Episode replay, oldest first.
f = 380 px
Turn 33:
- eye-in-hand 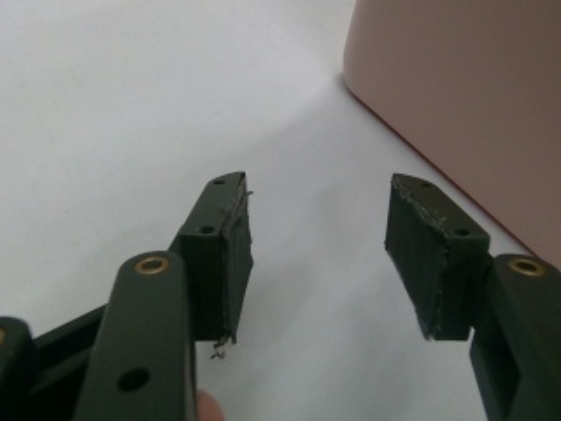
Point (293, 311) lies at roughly 4.9 inches from the camera.
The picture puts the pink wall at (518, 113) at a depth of 4.6 inches.
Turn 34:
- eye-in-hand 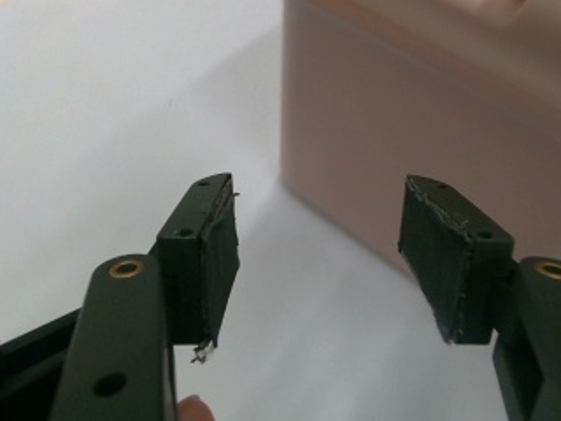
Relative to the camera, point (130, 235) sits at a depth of 8.6 inches.
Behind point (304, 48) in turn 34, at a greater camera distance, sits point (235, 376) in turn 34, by 1.6 inches.
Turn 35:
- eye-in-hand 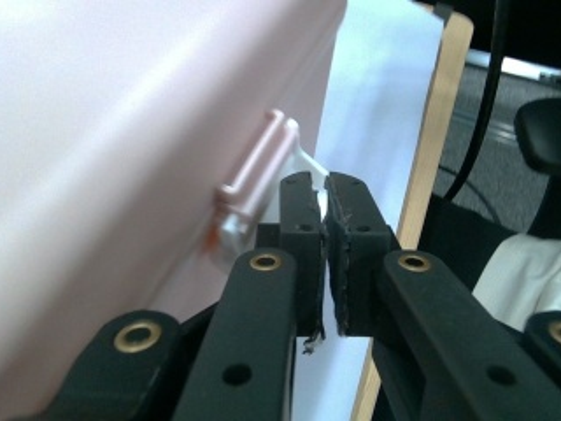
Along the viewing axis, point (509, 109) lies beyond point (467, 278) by 36.1 inches.
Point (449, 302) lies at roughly 2.4 inches from the camera.
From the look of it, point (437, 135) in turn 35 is 11.9 inches from the camera.
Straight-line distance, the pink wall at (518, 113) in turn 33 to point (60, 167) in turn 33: 6.3 inches.
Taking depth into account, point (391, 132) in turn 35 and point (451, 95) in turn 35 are 3.4 inches apart.
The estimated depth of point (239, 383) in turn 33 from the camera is 4.4 inches.
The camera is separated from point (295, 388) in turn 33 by 4.4 inches.
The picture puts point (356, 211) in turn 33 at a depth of 5.8 inches.
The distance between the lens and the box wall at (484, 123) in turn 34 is 4.5 inches.
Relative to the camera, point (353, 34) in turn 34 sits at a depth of 4.9 inches.
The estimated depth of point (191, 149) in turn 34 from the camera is 9.9 inches.
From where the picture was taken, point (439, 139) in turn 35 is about 11.8 inches away.
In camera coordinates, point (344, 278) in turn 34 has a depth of 8.3 inches.
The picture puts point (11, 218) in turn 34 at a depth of 8.8 inches.
